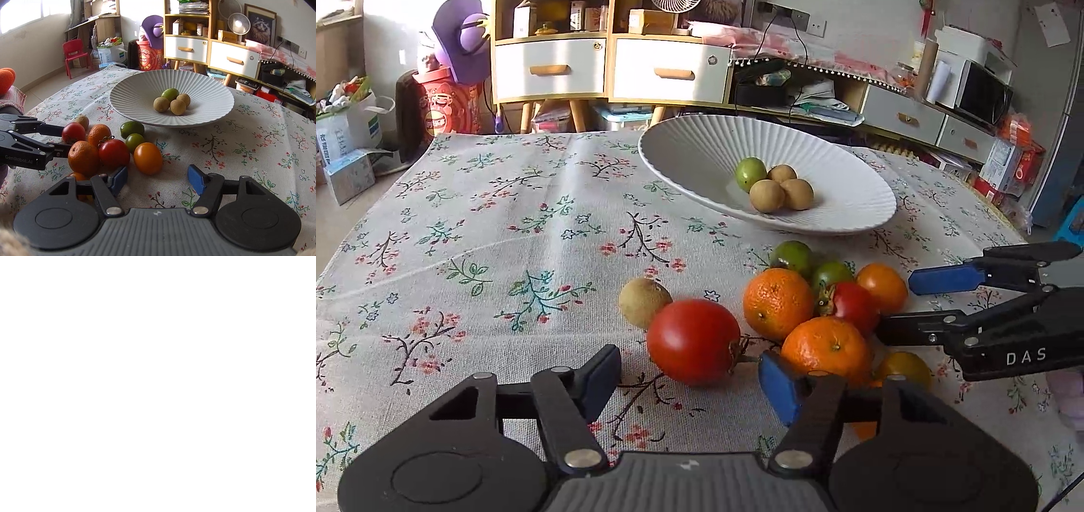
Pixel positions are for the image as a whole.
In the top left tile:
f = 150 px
**Question:** Could you check which is nearer to the camera, the green fruit at <170, 94> or the small red tomato at <114, 152>?
**Answer:** That would be the small red tomato.

**Question:** Tell me how wide the orange-yellow tomato at <148, 158> is.
**Answer:** 3.0 centimetres wide.

**Question:** What's the camera depth reading for the orange-yellow tomato at <148, 158>?
**Answer:** It's about 14.9 centimetres away.

